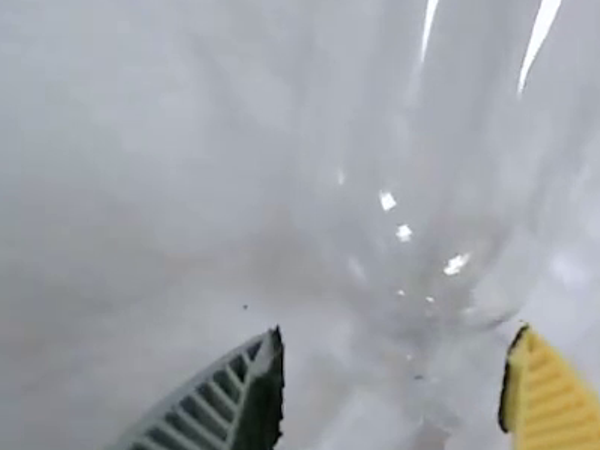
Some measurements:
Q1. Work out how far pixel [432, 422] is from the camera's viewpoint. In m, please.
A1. I'd estimate 0.162 metres.

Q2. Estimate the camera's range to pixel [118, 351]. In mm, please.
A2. Looks like 162 millimetres.

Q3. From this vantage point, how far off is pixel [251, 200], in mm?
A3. It's roughly 148 millimetres from the lens.

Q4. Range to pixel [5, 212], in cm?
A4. 15.2 centimetres, roughly.

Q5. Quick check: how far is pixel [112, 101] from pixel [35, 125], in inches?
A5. Estimated: 0.7 inches.

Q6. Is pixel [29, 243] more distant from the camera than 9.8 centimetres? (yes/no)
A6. yes

